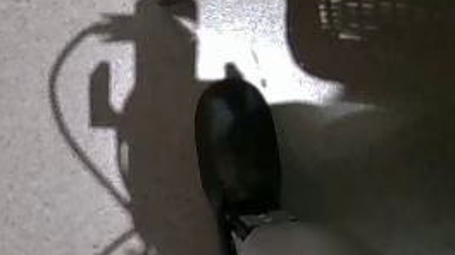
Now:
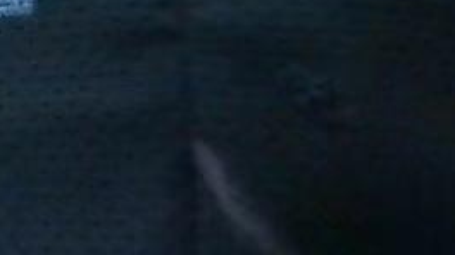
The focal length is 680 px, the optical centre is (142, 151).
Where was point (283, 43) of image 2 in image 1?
out of view
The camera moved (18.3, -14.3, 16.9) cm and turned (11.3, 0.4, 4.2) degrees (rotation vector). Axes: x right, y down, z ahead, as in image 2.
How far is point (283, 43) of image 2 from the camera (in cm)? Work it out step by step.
In image 1: out of view, so can't triangulate
Estimated depth ≈ 7.3 cm
